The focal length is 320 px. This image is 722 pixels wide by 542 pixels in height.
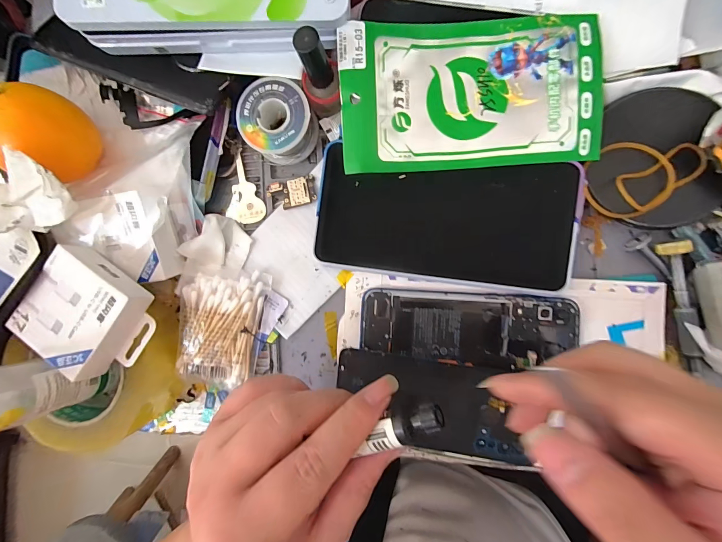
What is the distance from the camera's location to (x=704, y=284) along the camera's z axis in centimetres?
21.7

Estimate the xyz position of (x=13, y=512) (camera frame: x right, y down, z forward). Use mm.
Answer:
(-1246, 863, 1140)

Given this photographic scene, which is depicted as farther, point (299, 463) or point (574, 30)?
point (574, 30)

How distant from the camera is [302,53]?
0.198 m

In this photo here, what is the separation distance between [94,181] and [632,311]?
422 millimetres

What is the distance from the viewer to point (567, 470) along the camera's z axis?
11.2cm

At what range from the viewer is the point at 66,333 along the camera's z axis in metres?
0.215

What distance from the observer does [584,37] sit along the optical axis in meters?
0.216

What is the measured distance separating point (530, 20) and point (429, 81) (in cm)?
7.8

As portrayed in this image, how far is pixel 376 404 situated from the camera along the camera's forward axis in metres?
0.153

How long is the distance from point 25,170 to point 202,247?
0.117m

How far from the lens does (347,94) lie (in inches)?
8.69

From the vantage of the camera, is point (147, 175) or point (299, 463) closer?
point (299, 463)

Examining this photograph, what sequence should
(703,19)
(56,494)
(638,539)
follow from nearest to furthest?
(638,539) → (703,19) → (56,494)

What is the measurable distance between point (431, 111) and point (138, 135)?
233 millimetres

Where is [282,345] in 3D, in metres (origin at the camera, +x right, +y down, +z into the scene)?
(-0.066, 0.062, 0.265)

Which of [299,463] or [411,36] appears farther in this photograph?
[411,36]

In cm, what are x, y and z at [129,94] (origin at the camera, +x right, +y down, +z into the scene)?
(-18.8, -14.3, 25.8)

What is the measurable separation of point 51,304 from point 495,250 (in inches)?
12.50

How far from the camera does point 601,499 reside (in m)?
0.107

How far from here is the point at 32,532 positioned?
119.5 cm

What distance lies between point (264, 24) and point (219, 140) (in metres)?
0.093

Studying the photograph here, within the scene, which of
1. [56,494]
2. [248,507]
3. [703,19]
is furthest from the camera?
[56,494]
